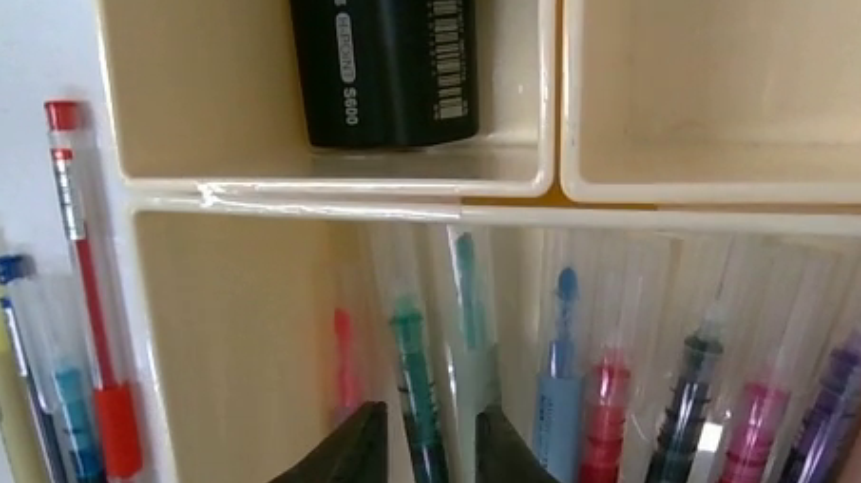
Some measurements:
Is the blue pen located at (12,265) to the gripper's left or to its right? I'm going with left.
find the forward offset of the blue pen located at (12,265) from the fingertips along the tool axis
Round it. The blue pen located at (12,265): 8 cm.
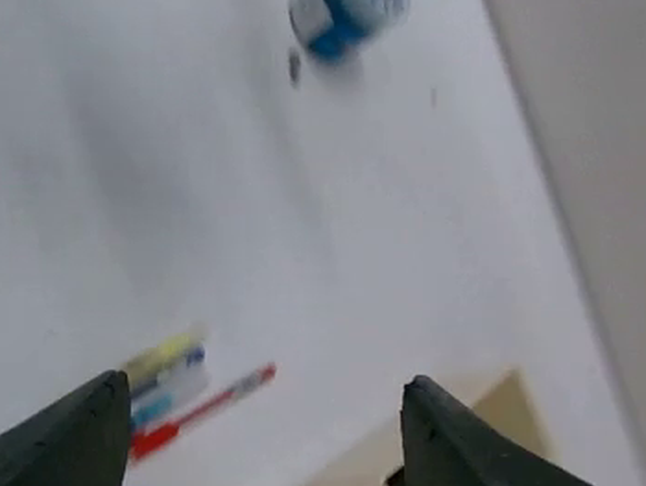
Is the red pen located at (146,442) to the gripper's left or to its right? I'm going with left.
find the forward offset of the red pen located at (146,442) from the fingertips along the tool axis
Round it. The red pen located at (146,442): 12 cm.
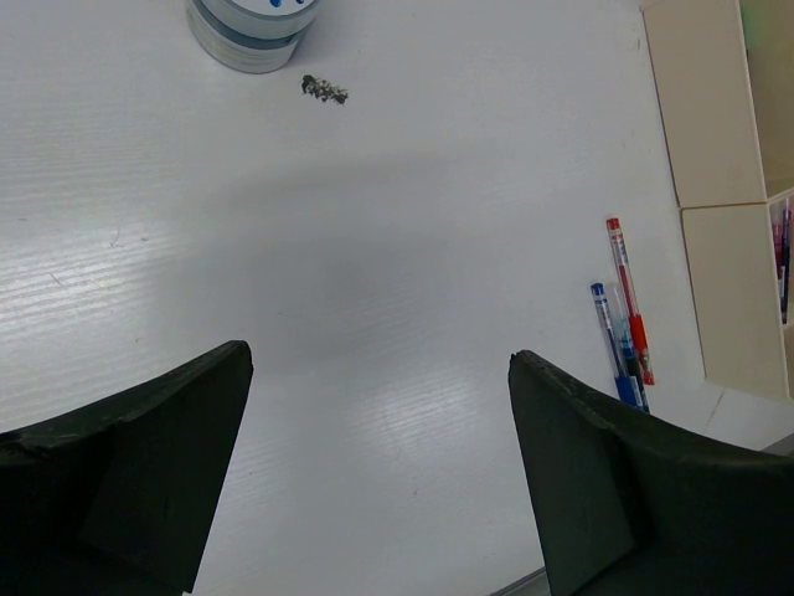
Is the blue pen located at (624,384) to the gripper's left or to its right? I'm going with right.
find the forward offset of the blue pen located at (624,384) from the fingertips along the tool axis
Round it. The blue pen located at (624,384): 12 cm.
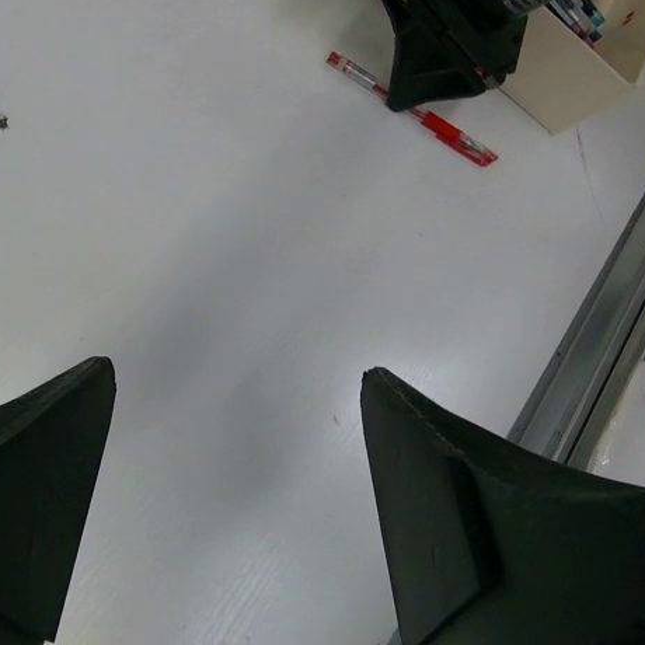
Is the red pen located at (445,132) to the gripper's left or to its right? I'm going with right.
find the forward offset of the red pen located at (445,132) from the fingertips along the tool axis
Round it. The red pen located at (445,132): 28 cm.
